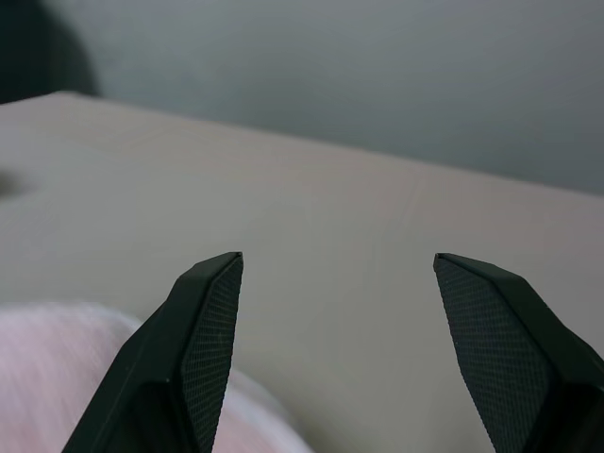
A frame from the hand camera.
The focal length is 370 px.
Operator: Compute the depth of pixel [57, 74] in camera coordinates. In millimeters, please.
Robot: around 916 mm
Operator: If I'm looking through this camera, how far away is pixel [473, 350] in millimeters?
Robot: around 83 mm
Operator: Compare pixel [32, 43] with pixel [507, 428]: which one is closer to the camera?
Robot: pixel [507, 428]
Operator: How much distance separates the camera from pixel [197, 323] in millimeters?
Robot: around 66 mm
Operator: Guess how far pixel [218, 333] is from the lens. In millimeters, please.
Robot: around 78 mm
